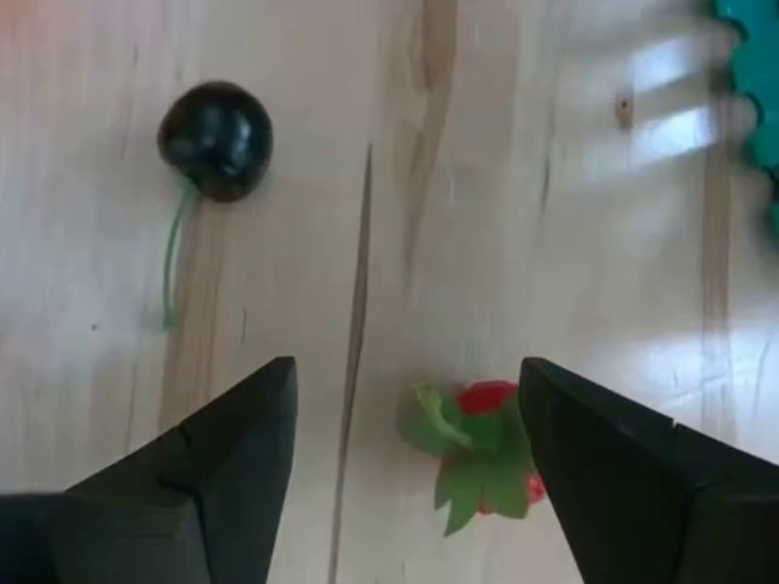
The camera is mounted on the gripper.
- End effector frame, image vertical: up or down toward the thin stem @ (171, 261)?
= up
- Lateral offset direction of the thin stem @ (171, 261) relative to the TCP: left or right?
= left
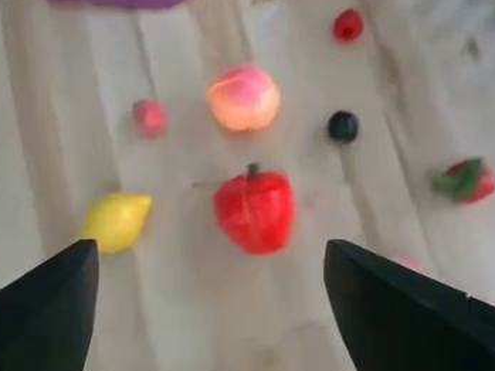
- Lateral offset direction of the yellow lemon relative to the TCP: left or right?
= left
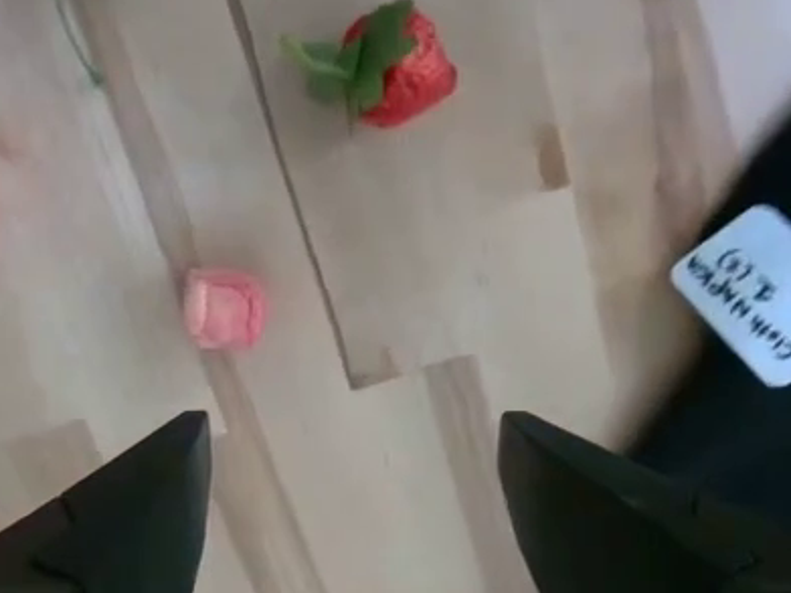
- Lateral offset direction of the white label relative to the TCP: left or right?
= right
